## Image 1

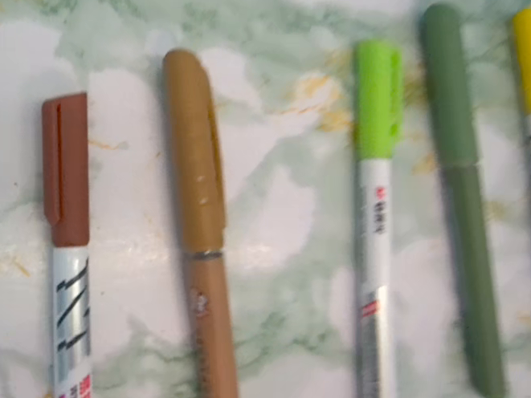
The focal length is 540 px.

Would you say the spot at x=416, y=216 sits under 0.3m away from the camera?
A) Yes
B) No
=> A
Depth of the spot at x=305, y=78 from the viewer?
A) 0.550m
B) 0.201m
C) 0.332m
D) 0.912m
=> B
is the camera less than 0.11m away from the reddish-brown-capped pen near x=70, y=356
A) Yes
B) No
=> B
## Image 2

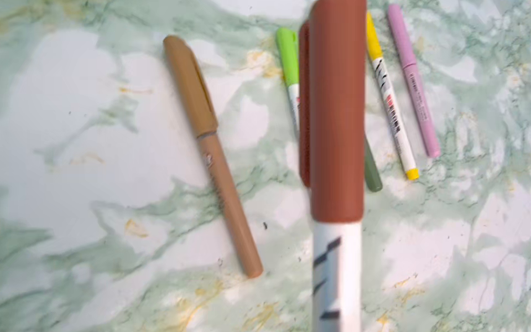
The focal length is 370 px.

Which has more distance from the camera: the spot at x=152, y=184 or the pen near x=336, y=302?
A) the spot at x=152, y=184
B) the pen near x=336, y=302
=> A
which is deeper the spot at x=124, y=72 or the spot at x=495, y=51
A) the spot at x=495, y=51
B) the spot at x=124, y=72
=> A
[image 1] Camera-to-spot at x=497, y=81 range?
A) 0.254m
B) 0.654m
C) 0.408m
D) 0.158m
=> A
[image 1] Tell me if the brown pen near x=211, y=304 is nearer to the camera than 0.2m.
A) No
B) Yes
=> B
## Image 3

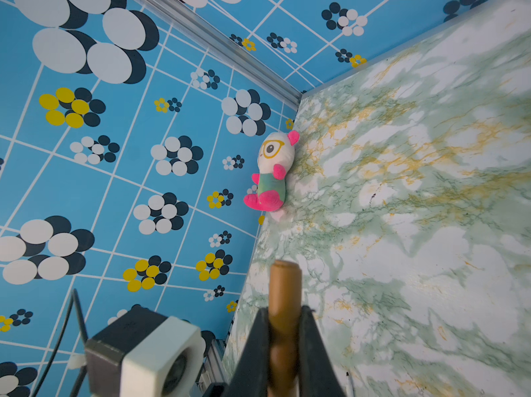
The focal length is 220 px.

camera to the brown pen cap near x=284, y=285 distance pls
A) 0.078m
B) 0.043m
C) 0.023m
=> A
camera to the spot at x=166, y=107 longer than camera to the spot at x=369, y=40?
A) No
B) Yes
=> B
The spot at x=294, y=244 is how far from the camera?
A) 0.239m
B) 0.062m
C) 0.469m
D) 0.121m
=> C
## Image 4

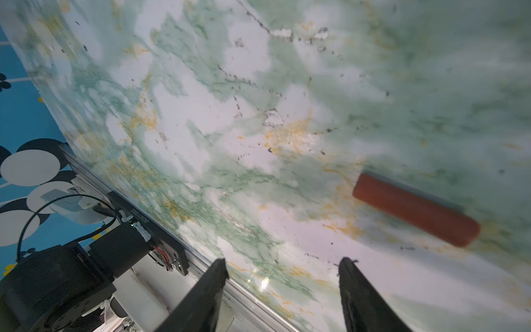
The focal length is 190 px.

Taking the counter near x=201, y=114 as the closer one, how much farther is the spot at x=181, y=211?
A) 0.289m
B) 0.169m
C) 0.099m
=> C
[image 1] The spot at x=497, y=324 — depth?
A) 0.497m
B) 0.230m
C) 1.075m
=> B
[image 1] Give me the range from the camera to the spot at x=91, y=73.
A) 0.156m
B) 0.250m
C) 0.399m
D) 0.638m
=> A
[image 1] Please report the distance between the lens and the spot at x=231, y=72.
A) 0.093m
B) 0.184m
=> B
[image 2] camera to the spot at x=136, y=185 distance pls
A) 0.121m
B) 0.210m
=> B
